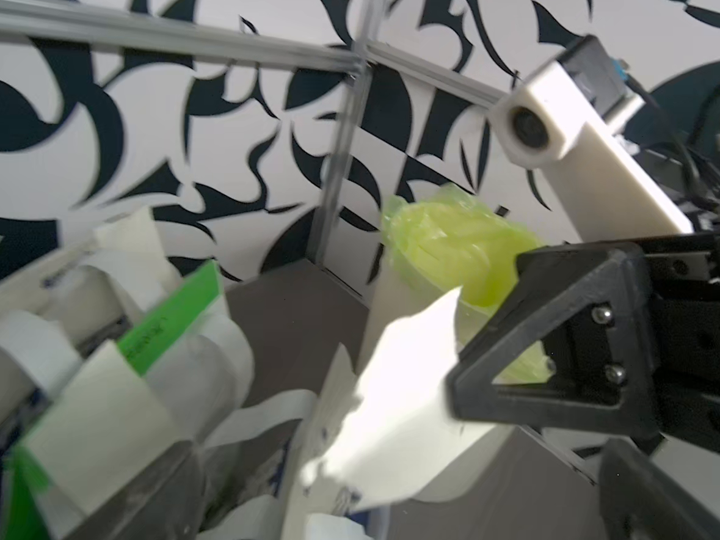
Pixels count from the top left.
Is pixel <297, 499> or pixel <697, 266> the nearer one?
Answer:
pixel <697, 266>
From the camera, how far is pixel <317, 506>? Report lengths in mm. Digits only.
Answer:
298
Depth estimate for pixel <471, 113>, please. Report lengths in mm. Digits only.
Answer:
680
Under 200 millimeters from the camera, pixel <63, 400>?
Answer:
No.
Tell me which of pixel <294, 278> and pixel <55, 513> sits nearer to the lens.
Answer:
pixel <55, 513>
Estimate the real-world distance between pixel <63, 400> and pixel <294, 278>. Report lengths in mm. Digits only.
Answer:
642
